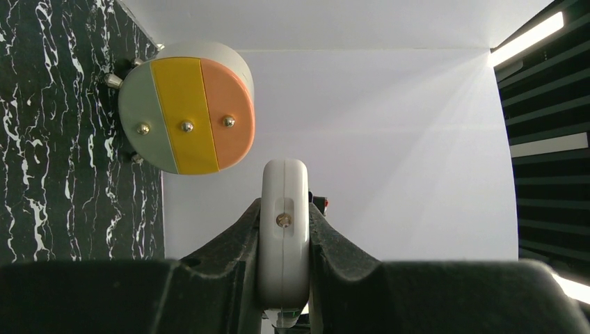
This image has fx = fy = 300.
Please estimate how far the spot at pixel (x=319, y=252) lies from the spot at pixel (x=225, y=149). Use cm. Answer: approx 51.6 centimeters
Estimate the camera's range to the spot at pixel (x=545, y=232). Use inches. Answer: Its depth is about 82.1 inches.
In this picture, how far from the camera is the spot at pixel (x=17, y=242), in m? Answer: About 0.326 meters.
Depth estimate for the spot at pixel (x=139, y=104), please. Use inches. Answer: About 20.3 inches.
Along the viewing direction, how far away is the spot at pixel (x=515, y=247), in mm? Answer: I'd estimate 813 millimeters.
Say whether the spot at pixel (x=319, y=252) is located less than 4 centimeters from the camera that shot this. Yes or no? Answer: no
